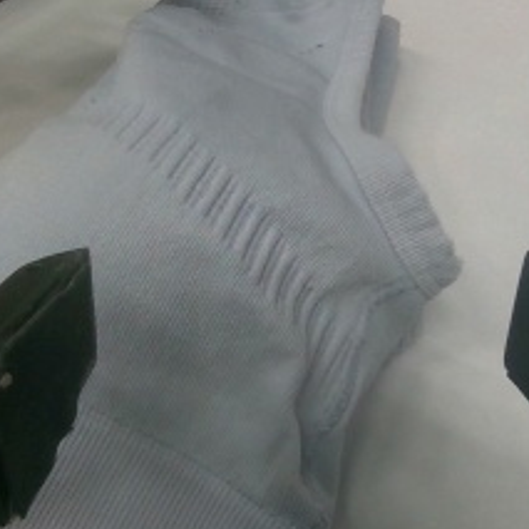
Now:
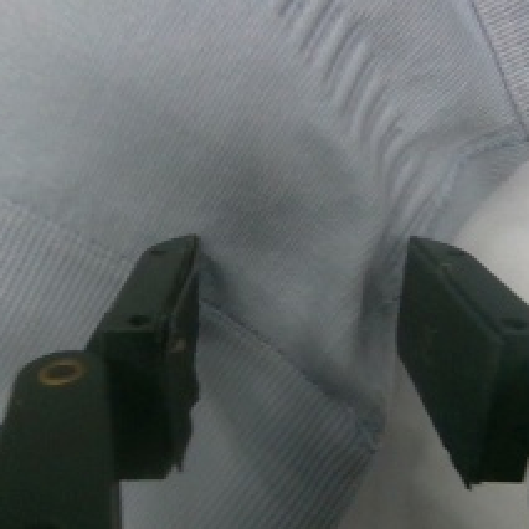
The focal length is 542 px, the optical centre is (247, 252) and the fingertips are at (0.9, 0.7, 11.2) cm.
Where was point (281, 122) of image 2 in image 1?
[212, 293]
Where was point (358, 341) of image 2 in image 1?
[299, 465]
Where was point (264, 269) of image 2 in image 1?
[210, 411]
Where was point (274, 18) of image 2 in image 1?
[201, 218]
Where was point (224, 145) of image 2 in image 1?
[168, 313]
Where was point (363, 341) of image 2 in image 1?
[304, 465]
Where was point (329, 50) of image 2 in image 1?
[245, 237]
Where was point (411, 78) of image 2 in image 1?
[314, 249]
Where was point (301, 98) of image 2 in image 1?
[226, 273]
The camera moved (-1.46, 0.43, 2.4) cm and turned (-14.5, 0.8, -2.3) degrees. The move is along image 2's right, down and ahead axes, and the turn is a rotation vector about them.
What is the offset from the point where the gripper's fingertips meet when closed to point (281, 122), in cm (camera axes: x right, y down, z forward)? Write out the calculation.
Match in image 1: (212, 293)
Lens distortion: small
Without the rotation = (212, 293) rotated by (14.5, -0.8, 2.3) degrees = (205, 153)
Shift in x = 205 - 281 = -76 px
Pixels from centre = 205 - 247 = -42 px
Depth = (focal length * move right - pixels from centre * move ahead) / shift = (542 * (-1.46) - (-42) * 2.4) / (-76) = (-791.32 - (-100.8)) / (-76) = -690.52 / (-76) = 9.1 cm
Right of the camera = (x - centre x) * depth / focal length = (281 - 247) * 9.1 / 542 = 0.6 cm
Down from the camera = (y - centre y) * depth / focal length = (122 - 252) * 9.1 / 542 = -2.2 cm
From the fingertips = (right, down, depth) - fingertips = (0.6, -2.2, 9.1) - (0.9, 0.7, 11.2) = (-0.3, -2.9, -2.1) cm
Is that point where the fingertips would close? no
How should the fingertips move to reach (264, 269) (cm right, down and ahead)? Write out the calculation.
Match in image 1: (210, 411)
Lens distortion: small
Without the rotation = (210, 411) rotated by (14.5, -0.8, 2.3) degrees = (201, 268)
Shift in x = 201 - 264 = -63 px
Pixels from centre = 201 - 247 = -46 px
Depth = (focal length * move right - pixels from centre * move ahead) / shift = (542 * (-1.46) - (-46) * 2.4) / (-63) = (-791.32 - (-110.4)) / (-63) = -680.92 / (-63) = 10.8 cm
Right of the camera = (x - centre x) * depth / focal length = (264 - 247) * 10.8 / 542 = 0.3 cm
Down from the camera = (y - centre y) * depth / focal length = (269 - 252) * 10.8 / 542 = 0.3 cm
From the fingertips = (right, down, depth) - fingertips = (0.3, 0.3, 10.8) - (0.9, 0.7, 11.2) = (-0.6, -0.4, -0.4) cm
Is that point where the fingertips would close? yes
